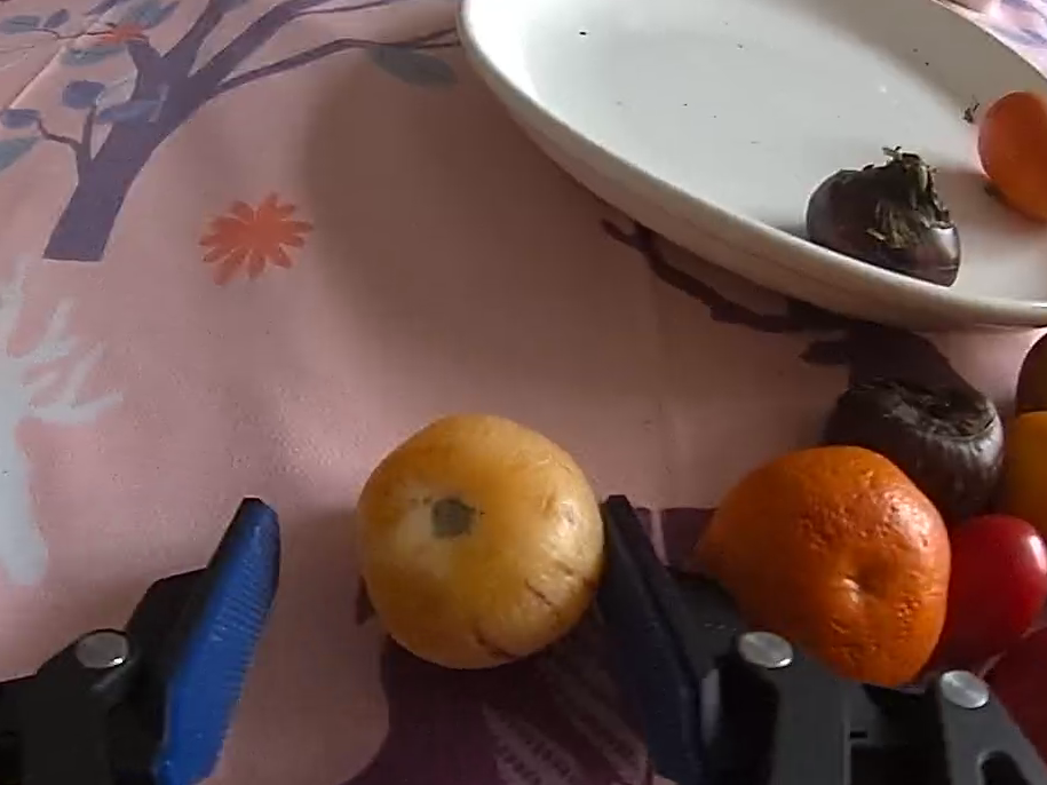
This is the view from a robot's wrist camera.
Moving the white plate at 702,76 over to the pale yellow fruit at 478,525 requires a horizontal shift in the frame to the left.
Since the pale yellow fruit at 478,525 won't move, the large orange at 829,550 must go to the left in the image to meet it.
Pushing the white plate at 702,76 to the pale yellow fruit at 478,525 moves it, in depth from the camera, closer
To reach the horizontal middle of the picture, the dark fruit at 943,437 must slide left.
